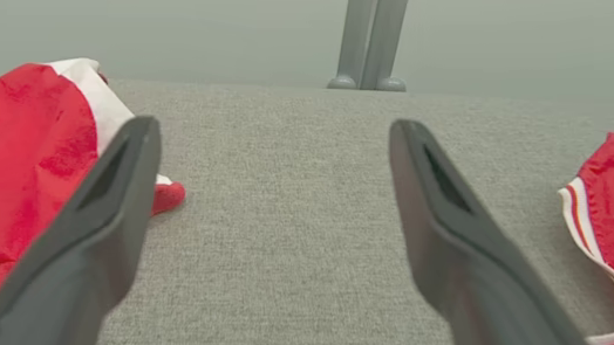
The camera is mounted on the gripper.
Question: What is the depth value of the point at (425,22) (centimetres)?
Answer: About 74.1 centimetres

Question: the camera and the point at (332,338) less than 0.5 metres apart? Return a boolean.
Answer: True

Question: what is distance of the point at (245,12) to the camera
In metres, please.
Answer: About 0.698 metres

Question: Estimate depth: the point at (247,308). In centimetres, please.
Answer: About 25.6 centimetres

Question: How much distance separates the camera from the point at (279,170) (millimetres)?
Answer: About 341 millimetres

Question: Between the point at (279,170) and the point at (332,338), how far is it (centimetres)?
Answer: About 11.9 centimetres

